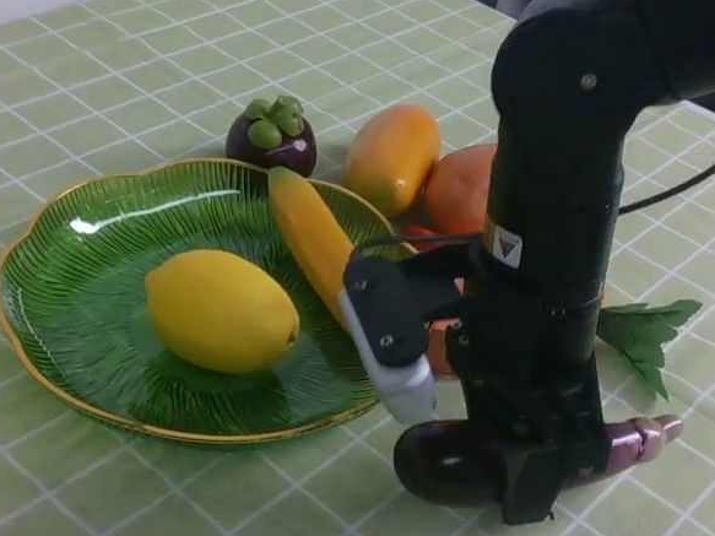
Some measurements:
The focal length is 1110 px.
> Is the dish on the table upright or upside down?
Upright
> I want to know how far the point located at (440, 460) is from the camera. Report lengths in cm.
Around 52.7 cm.
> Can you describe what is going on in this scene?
A black robot arm reaches down over a table covered with a pale green checked cloth. Its gripper is at a dark purple, eggplant-like item, next to a green dish with a gold rim that holds yellow produce. More colorful fruit or vegetables lie behind the dish and the arm.
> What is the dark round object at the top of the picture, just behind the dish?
It is a dark purple mangosteen with a green top.
